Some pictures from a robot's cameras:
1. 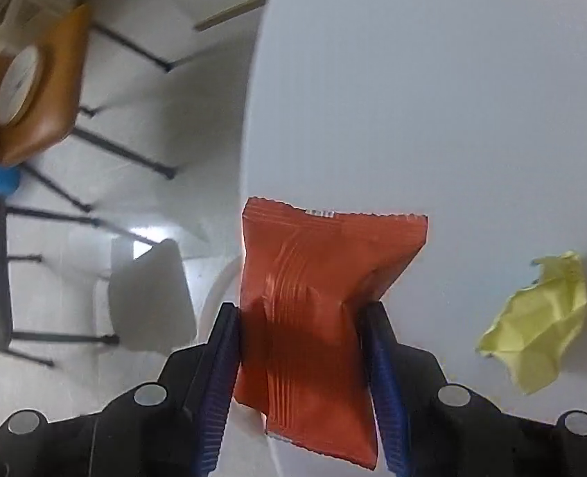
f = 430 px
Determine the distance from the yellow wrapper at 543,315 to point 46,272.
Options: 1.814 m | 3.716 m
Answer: 1.814 m
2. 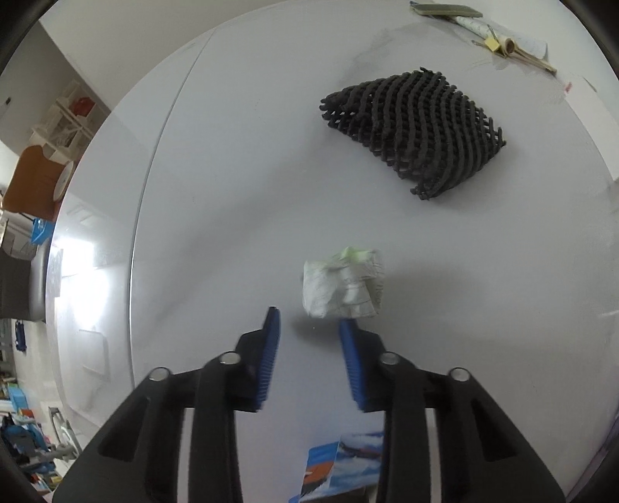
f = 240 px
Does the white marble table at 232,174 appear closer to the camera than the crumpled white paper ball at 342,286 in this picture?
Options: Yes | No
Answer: No
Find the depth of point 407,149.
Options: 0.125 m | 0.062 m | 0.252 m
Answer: 0.125 m
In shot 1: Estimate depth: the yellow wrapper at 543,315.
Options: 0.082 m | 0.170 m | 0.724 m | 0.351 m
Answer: 0.170 m
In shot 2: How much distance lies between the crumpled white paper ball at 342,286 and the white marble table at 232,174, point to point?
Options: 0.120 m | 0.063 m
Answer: 0.120 m
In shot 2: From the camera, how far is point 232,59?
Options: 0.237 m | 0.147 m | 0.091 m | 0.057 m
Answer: 0.237 m
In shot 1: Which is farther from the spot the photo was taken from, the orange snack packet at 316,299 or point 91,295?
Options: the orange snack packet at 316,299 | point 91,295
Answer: point 91,295
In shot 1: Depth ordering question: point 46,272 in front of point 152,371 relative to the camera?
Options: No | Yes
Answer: No
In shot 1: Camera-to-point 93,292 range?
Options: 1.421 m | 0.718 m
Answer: 1.421 m
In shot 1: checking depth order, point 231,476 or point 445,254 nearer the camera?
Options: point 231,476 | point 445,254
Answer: point 445,254
